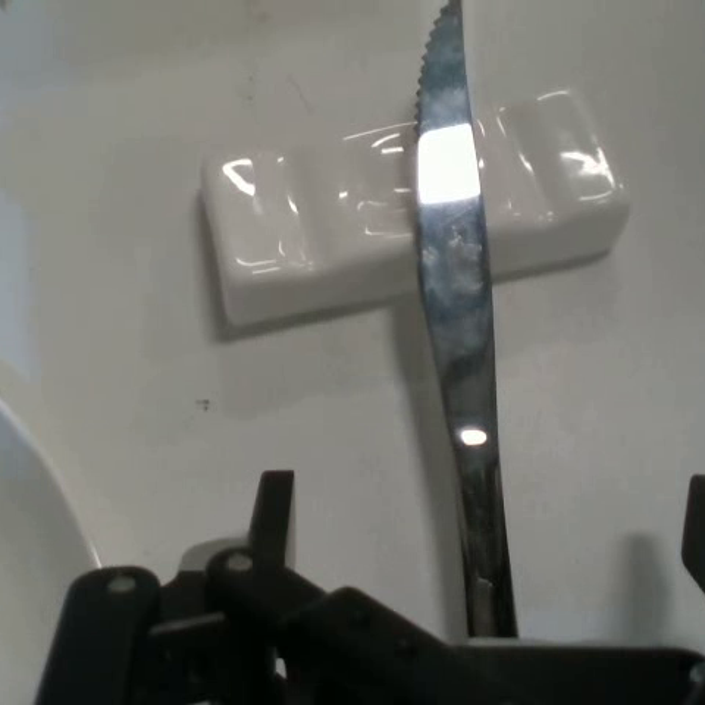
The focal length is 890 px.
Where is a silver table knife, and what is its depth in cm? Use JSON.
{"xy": [451, 223], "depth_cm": 22.6}
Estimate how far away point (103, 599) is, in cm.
11.6
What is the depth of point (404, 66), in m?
0.266
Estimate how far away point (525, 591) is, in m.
0.216
